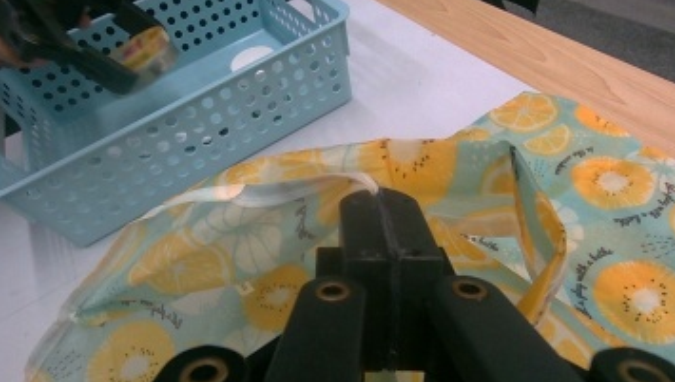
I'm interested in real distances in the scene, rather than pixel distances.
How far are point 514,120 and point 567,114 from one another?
37 millimetres

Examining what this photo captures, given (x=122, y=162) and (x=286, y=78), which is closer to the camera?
(x=122, y=162)

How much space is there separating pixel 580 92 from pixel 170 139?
343mm

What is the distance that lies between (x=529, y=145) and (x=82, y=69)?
33.2 cm

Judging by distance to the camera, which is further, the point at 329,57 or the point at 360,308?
the point at 329,57

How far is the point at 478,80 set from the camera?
366 mm

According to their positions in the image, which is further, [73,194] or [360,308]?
[73,194]

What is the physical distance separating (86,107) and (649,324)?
1.709 ft

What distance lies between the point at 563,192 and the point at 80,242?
36.1cm

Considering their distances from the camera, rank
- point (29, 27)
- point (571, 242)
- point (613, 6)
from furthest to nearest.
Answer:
1. point (613, 6)
2. point (29, 27)
3. point (571, 242)

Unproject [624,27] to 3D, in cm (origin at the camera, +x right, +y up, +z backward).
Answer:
(92.9, 53.0, -134.1)

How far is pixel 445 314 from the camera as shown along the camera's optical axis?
0.067m

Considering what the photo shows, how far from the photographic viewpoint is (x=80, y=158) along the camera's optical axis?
27.7cm

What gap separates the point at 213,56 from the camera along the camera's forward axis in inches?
18.85

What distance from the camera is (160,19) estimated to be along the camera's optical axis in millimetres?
436

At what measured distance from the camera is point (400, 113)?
1.179ft

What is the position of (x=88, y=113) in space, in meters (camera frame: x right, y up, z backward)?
(-0.272, 0.085, -0.451)

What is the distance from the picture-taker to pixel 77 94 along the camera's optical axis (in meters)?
0.436

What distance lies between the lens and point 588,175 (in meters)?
0.274

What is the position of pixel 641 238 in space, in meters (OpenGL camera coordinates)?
(0.178, -0.028, -0.240)

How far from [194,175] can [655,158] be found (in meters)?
0.333

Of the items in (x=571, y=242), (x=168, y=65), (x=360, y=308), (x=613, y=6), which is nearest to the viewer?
(x=360, y=308)

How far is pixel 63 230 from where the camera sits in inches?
12.26
